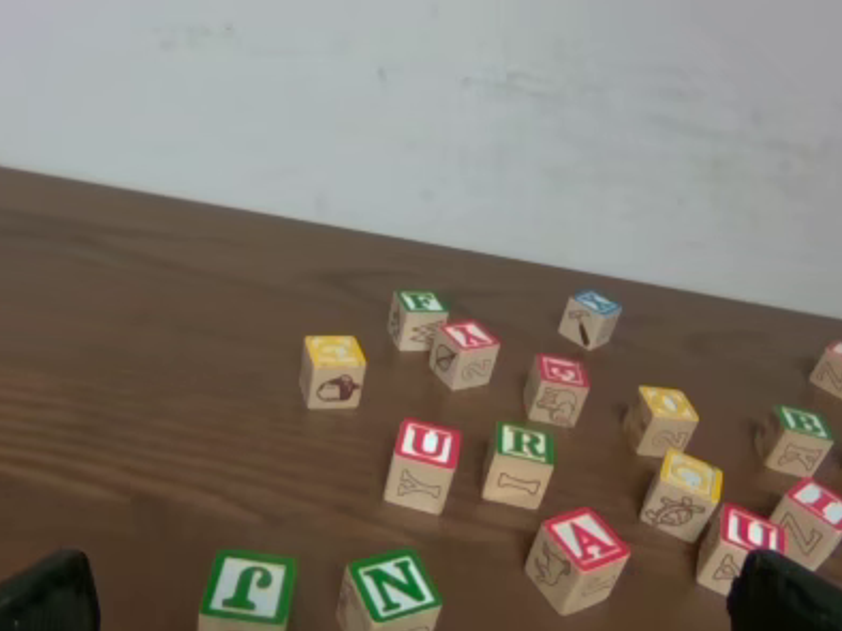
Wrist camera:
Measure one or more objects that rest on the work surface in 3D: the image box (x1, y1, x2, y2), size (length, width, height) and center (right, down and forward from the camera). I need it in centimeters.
1. wooden alphabet block: [526, 507, 630, 616], [3.1, 3.0, 3.0], [6.8, 11.1, 30.4] cm
2. wooden alphabet block: [383, 419, 462, 515], [3.0, 2.8, 3.1], [0.1, 7.6, 33.9] cm

